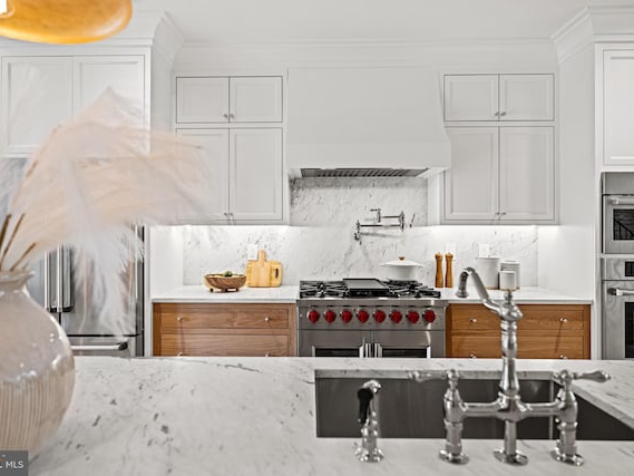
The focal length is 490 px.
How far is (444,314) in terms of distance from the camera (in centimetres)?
304

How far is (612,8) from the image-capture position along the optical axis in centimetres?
297

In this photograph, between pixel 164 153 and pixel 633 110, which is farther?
pixel 633 110

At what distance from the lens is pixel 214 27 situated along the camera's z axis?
314 cm

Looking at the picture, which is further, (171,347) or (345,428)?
(171,347)

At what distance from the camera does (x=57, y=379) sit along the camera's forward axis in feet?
2.47

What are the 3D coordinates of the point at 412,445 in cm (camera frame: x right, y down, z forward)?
(17, 37, 87)

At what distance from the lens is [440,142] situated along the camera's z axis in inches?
126

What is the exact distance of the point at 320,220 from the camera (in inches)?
150

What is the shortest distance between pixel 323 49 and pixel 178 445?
306 cm

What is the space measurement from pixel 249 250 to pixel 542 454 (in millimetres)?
3090

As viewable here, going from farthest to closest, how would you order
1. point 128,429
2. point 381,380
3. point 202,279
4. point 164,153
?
point 202,279 → point 381,380 → point 128,429 → point 164,153

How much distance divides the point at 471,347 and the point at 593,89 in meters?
1.77

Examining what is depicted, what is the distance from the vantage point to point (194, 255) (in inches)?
150

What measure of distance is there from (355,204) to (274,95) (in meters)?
1.03

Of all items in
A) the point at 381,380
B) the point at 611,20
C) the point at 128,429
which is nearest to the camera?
the point at 128,429

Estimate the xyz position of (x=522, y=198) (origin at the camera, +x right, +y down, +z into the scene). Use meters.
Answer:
(1.44, -0.27, 3.45)

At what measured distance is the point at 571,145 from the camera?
3288 millimetres

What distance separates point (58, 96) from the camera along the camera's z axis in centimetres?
308

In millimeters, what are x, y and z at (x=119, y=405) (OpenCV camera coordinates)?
(-448, 379, 1095)

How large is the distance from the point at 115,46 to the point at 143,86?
308mm

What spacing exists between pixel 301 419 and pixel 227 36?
2.91 meters

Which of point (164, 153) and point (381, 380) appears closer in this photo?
point (164, 153)
